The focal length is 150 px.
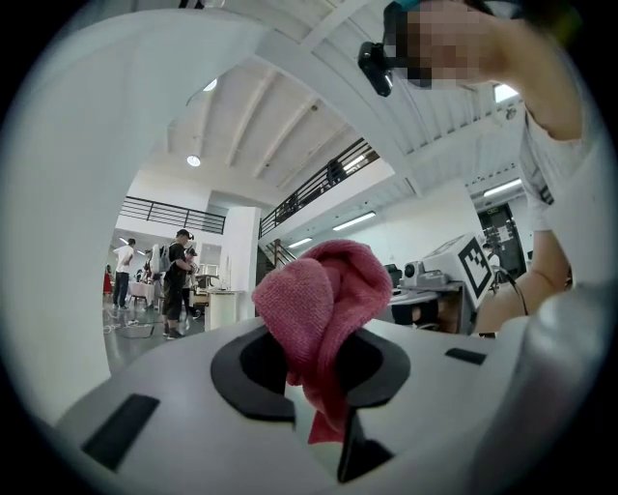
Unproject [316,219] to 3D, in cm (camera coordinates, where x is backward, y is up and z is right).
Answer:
(-336.3, 59.0, 18.2)

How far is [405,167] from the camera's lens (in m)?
1.771

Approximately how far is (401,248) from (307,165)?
416.2 cm

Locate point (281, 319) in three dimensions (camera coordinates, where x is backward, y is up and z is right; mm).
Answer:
(-70, -39, -14)

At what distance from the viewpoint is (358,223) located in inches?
142.11

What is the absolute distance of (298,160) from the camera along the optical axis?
15.850ft

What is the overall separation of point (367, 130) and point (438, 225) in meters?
2.266

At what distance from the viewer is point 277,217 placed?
481.1cm

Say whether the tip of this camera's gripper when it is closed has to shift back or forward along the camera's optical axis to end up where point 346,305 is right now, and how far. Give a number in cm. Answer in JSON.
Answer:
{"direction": "back", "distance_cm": 2.9}

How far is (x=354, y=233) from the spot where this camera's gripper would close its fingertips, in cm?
376.2

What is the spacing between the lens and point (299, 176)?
530.5 centimetres

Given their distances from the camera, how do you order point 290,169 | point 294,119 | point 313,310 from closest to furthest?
point 313,310 → point 294,119 → point 290,169

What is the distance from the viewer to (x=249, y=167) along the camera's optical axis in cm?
518.2

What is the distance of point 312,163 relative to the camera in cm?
473.0

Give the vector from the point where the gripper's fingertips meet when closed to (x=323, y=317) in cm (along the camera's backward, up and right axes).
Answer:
(3.7, 1.5, 0.0)

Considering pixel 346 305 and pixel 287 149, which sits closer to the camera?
pixel 346 305

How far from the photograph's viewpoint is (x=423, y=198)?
2493 mm

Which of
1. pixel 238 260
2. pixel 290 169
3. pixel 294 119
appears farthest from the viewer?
pixel 290 169

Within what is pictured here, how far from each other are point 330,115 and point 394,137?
278.8cm

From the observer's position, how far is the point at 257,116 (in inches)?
127.92

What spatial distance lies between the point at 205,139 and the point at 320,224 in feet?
15.572

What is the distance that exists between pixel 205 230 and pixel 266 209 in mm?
2595

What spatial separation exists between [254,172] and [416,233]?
19.285 ft

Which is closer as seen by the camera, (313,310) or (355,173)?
(313,310)

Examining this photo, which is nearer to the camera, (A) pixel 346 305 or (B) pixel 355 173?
(A) pixel 346 305

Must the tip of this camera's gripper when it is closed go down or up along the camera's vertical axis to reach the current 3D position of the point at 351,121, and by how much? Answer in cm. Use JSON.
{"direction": "up", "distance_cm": 133.6}

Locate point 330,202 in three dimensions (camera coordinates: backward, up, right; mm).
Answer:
(-2908, 877, 458)
